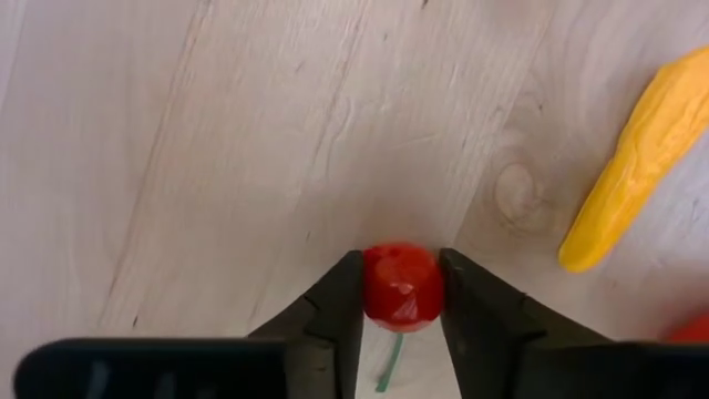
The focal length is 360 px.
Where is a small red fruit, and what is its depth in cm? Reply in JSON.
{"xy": [401, 285], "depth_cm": 8.7}
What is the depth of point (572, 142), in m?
0.096
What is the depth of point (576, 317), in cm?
10.3
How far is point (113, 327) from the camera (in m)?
0.107
